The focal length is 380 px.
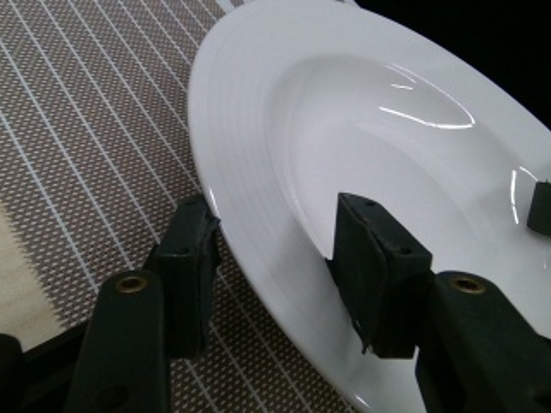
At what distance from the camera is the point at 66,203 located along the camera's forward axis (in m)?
0.121

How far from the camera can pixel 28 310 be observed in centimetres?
10.1

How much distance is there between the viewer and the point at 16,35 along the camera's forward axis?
0.486 feet

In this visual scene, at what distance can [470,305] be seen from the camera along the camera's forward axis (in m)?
0.066

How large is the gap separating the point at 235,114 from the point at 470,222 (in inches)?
5.42

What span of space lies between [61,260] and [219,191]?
6.0cm

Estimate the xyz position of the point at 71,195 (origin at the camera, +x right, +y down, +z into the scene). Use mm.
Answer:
(-71, -4, 124)

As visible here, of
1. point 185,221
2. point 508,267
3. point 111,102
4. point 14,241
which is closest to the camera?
point 185,221

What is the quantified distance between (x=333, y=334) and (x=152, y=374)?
49mm

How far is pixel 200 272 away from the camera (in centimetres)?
7.5

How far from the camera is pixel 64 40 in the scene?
15.9 centimetres

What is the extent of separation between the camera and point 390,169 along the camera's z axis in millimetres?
185

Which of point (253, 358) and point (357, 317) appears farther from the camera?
point (253, 358)

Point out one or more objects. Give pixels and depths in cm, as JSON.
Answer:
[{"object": "plate", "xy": [396, 162], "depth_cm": 19.0}]

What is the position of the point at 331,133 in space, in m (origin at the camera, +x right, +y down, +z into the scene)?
(0.026, -0.034, 0.178)

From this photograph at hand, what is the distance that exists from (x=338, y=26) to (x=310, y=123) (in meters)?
0.055

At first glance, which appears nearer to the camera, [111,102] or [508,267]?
[111,102]

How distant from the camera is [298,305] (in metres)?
0.088
